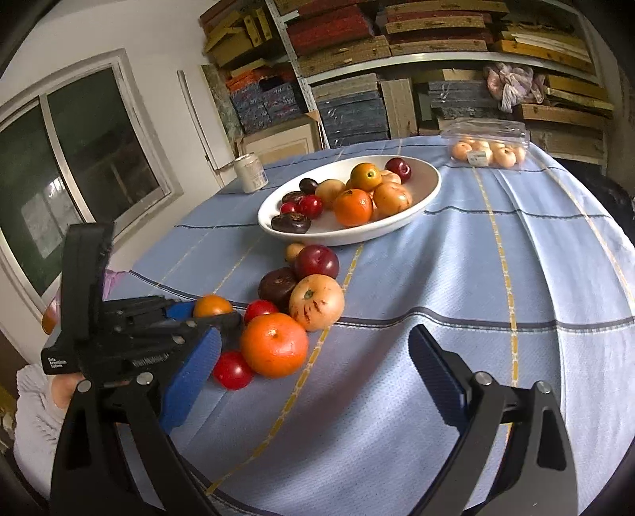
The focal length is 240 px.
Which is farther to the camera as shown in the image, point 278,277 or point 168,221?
point 168,221

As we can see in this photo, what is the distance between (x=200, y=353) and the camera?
9.0 cm

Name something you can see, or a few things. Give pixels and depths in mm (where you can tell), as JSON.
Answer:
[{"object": "can", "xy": [250, 173], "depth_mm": 526}, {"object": "mandarin", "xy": [274, 344], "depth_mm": 151}, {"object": "clear plastic box", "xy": [489, 146]}, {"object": "pale apple", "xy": [316, 303], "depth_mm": 176}, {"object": "red plum", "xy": [316, 262], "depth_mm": 212}, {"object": "blue tablecloth", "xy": [457, 274], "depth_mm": 186}]

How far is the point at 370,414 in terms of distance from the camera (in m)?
0.120

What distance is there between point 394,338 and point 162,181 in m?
1.601

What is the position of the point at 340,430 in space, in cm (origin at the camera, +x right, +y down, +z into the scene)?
(1.6, 10.0, 11.9)

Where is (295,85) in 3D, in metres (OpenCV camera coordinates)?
(-0.113, -1.111, 1.247)

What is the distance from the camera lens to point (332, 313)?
17.6 cm

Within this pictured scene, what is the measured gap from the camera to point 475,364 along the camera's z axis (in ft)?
0.403

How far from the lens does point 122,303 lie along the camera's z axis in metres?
0.180

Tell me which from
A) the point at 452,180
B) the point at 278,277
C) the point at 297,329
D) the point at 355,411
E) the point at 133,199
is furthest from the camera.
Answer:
the point at 133,199

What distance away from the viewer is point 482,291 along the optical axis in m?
0.163

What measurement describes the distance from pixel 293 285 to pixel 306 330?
5.2 cm

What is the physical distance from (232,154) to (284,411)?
5.850ft

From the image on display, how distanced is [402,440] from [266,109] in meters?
1.797

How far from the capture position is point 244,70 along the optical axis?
1298 millimetres

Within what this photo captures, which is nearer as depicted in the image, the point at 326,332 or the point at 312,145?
the point at 326,332

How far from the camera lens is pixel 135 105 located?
3.141 feet
